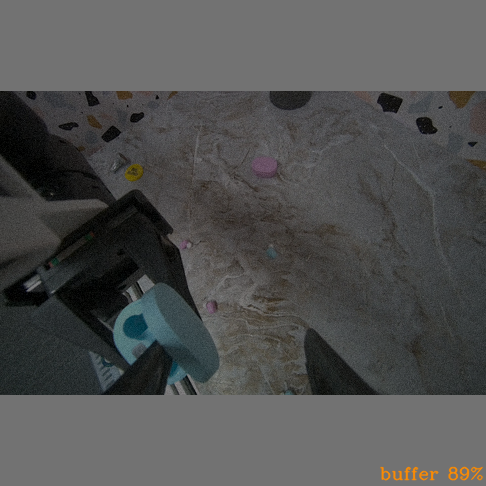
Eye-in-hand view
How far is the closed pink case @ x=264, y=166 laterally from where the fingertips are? For the closed pink case @ x=264, y=166: 2.1 inches right.
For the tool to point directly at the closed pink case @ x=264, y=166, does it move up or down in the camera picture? Go up.
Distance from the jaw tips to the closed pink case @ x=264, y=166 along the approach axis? Around 14.4 inches forward.
